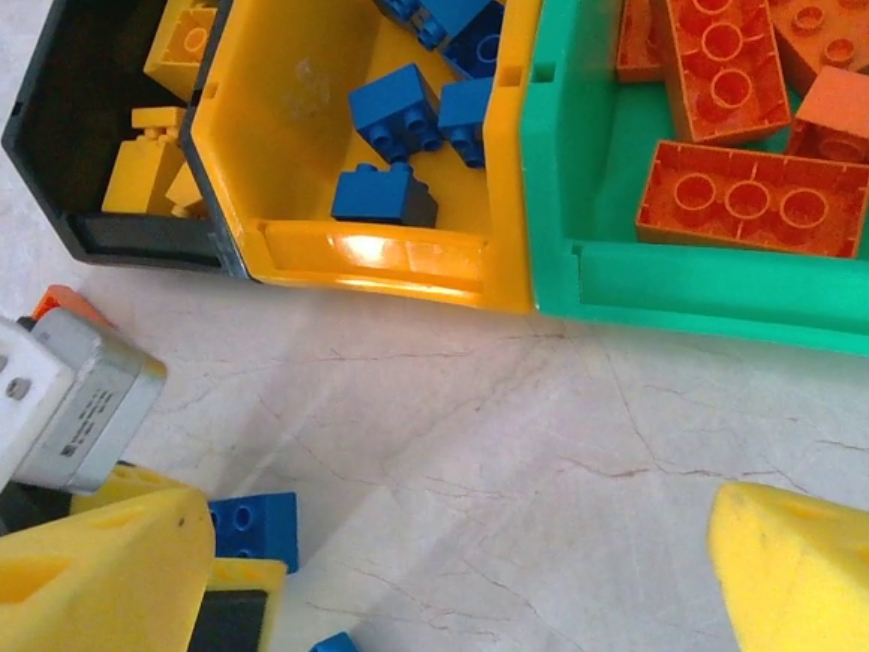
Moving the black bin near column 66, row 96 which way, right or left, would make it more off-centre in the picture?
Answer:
left
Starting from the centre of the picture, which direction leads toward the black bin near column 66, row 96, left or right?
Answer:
left
